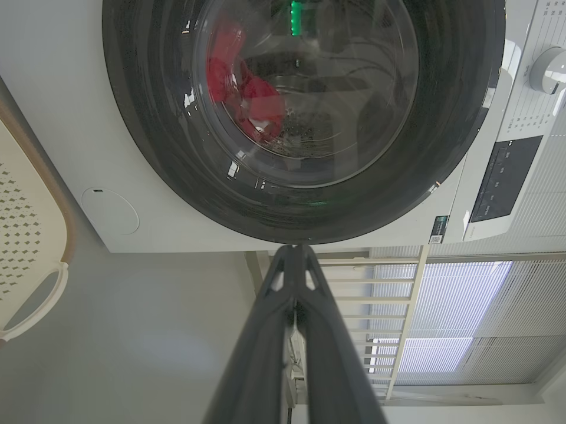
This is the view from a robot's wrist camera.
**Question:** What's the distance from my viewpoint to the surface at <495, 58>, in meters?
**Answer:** 0.305 meters.

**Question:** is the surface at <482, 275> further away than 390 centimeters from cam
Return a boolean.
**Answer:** False

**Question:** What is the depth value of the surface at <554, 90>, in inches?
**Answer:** 13.8 inches.

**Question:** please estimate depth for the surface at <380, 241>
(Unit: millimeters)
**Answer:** 524 millimeters.

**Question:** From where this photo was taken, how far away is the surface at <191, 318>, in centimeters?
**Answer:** 98.9 centimeters.

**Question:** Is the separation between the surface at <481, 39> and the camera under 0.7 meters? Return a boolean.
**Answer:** True

